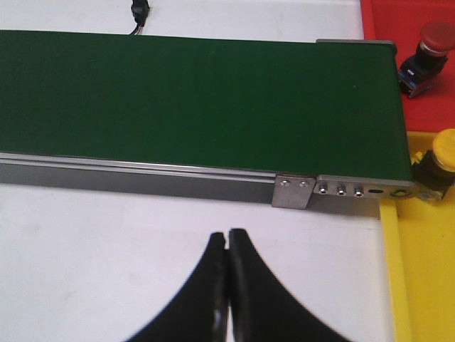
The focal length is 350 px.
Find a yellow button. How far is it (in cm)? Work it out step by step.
Location: (444, 140)
Opposite edges: (443, 130), (443, 168)
Apparent span = 168 − 130 = 38 px
Real span ≈ 3.2 cm
Distance from the camera = focal length × real span ÷ apparent span = 350 × 3.2 ÷ 38 = 29.5 cm
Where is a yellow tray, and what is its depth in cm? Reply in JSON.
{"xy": [419, 228], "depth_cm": 33.1}
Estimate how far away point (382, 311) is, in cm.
30.0
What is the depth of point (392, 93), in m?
0.32
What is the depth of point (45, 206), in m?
0.36
